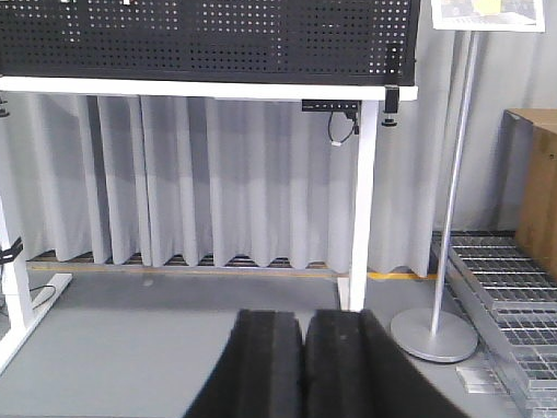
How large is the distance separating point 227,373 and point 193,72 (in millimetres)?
1182

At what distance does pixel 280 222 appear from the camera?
212.9 cm

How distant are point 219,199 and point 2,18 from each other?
996 mm

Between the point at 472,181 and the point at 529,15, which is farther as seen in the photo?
the point at 472,181

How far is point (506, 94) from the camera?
2.016 metres

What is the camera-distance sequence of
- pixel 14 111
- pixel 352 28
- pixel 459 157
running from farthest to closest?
pixel 14 111 > pixel 459 157 > pixel 352 28

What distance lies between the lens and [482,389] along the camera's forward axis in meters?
1.524

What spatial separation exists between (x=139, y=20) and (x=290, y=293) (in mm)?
1147

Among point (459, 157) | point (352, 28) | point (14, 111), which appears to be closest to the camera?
point (352, 28)

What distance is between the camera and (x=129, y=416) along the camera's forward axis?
1.429 metres

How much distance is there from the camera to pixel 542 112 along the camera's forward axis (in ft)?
6.517

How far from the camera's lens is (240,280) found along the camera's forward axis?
6.865 ft

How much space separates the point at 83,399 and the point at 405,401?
157.8 centimetres

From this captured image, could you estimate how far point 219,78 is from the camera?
1221mm

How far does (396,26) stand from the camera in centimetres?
117.8

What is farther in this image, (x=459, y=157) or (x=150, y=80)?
(x=459, y=157)

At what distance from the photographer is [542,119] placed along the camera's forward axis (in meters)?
1.858

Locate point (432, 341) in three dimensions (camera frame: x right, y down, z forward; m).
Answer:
(0.485, 0.419, 1.694)

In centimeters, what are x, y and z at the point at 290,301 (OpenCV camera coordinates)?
(4.4, 33.3, 195.1)

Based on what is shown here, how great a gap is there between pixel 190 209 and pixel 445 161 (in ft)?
3.241

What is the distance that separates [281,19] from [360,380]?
3.832 ft

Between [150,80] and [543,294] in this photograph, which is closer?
[150,80]

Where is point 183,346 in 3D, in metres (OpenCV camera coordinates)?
(-0.295, 0.427, 1.712)
